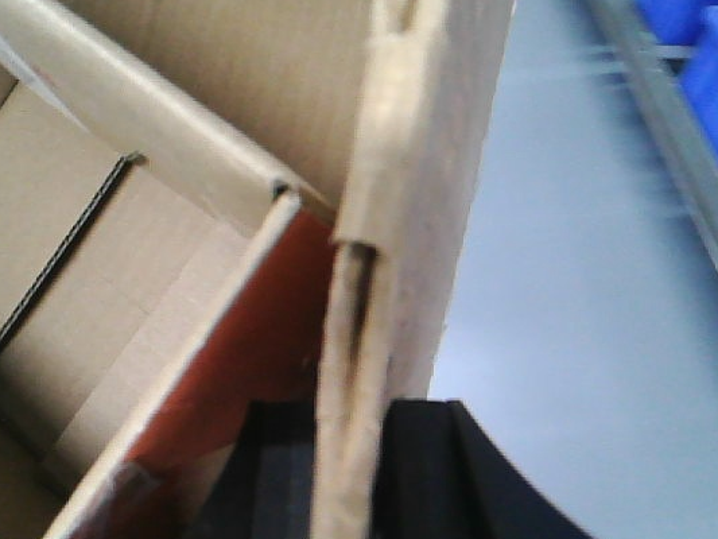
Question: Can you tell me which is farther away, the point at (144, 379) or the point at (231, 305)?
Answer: The point at (144, 379)

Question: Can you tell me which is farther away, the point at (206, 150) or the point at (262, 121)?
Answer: The point at (262, 121)

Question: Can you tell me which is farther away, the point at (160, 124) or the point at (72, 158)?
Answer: The point at (72, 158)

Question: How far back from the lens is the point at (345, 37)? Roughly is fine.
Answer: 0.28 metres

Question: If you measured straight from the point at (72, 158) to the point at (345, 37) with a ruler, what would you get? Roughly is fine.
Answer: 0.14 metres

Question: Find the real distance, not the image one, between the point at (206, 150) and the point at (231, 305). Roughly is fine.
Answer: 0.04 metres

